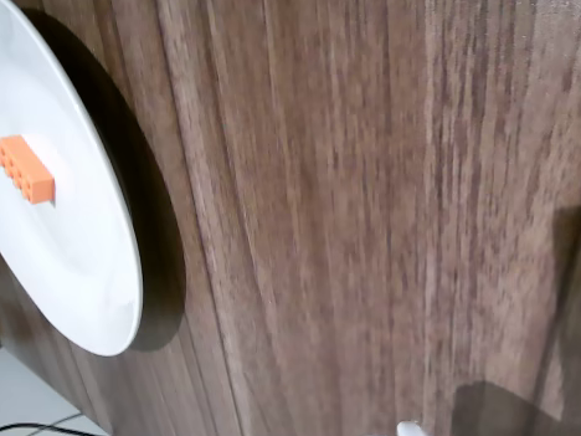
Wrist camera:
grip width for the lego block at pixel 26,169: 0.017 metres
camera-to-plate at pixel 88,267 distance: 0.232 metres
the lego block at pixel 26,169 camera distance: 0.213 metres
